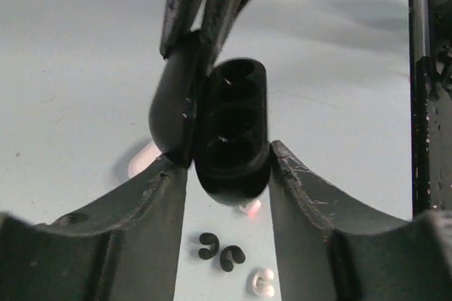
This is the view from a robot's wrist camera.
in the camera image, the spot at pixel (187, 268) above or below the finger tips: below
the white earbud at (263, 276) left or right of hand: right
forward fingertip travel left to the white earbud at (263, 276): 0.025 m
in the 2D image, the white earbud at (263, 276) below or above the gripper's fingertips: below
